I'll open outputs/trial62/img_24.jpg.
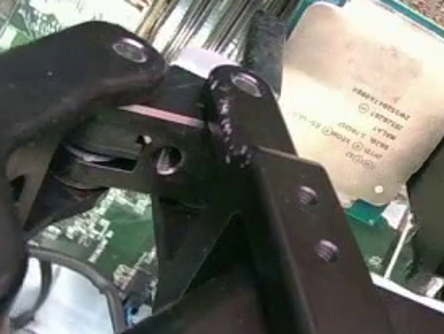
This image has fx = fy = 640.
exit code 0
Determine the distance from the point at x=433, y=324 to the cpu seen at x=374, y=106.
The direct distance between the point at x=433, y=324 and the cpu seen at x=374, y=106 works out to 66 millimeters.
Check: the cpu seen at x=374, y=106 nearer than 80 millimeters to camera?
No
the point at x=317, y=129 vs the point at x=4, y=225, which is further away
From the camera's viewpoint, the farther of the point at x=317, y=129 and the point at x=4, y=225 is the point at x=317, y=129.
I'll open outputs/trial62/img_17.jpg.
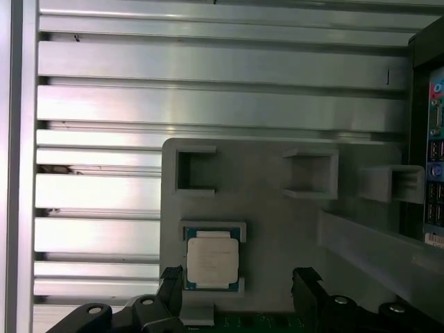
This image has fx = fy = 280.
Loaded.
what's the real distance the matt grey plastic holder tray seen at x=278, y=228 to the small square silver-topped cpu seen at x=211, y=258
The Euclidean distance from the matt grey plastic holder tray seen at x=278, y=228 to the small square silver-topped cpu seen at x=211, y=258 measures 65 millimeters.
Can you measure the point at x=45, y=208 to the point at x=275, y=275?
The 3D distance between the point at x=45, y=208 and the point at x=275, y=275 comes to 217 millimeters.
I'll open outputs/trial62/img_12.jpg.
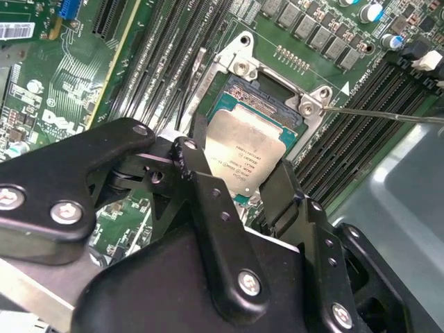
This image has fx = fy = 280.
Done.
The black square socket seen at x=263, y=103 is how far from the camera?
The distance from the camera to the black square socket seen at x=263, y=103 is 164 millimeters.
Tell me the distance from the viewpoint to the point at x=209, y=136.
From where the picture was taken, the point at x=209, y=136 is about 139 millimeters away.
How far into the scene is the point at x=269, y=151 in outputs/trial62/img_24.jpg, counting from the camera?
The point at x=269, y=151 in outputs/trial62/img_24.jpg is at a depth of 93 millimeters.
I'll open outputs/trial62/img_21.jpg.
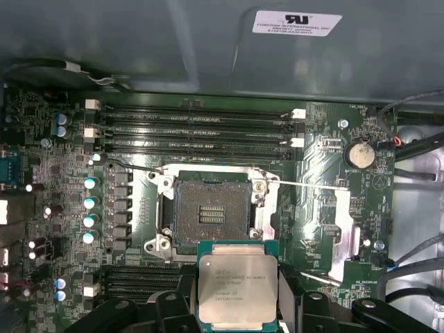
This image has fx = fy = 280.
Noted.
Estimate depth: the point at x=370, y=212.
The point at x=370, y=212 sits 219 millimeters from the camera.
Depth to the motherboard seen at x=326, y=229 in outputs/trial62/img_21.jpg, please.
The estimated depth of the motherboard seen at x=326, y=229 in outputs/trial62/img_21.jpg from the camera is 219 millimeters.
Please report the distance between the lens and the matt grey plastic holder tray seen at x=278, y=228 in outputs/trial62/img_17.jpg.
The depth of the matt grey plastic holder tray seen at x=278, y=228 in outputs/trial62/img_17.jpg is 246 millimeters.
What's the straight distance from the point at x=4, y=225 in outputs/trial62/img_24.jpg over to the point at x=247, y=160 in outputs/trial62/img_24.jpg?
The actual distance between the point at x=4, y=225 in outputs/trial62/img_24.jpg and the point at x=247, y=160 in outputs/trial62/img_24.jpg is close to 34 millimeters.
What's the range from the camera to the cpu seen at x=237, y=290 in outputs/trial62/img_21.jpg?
From where the picture was taken, the cpu seen at x=237, y=290 in outputs/trial62/img_21.jpg is about 144 millimeters away.
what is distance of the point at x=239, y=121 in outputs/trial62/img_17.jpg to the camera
The camera sees the point at x=239, y=121 in outputs/trial62/img_17.jpg at a depth of 250 millimeters.
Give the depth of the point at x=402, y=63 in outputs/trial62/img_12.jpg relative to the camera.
The range from the camera to the point at x=402, y=63 in outputs/trial62/img_12.jpg is 145 millimeters.
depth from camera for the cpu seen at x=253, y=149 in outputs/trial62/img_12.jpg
The cpu seen at x=253, y=149 in outputs/trial62/img_12.jpg is at a depth of 142 millimeters.
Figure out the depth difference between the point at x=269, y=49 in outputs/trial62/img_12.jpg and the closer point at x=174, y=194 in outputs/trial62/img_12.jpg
Subtracting the depth of the point at x=174, y=194 in outputs/trial62/img_12.jpg from that of the point at x=269, y=49 in outputs/trial62/img_12.jpg gives 53 millimeters.
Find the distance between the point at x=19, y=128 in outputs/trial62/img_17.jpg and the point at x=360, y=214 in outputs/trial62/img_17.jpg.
The segment joining the point at x=19, y=128 in outputs/trial62/img_17.jpg and the point at x=360, y=214 in outputs/trial62/img_17.jpg has a length of 319 millimeters.
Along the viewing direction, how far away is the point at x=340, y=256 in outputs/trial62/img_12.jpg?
In camera coordinates, the point at x=340, y=256 in outputs/trial62/img_12.jpg has a depth of 90 millimeters.
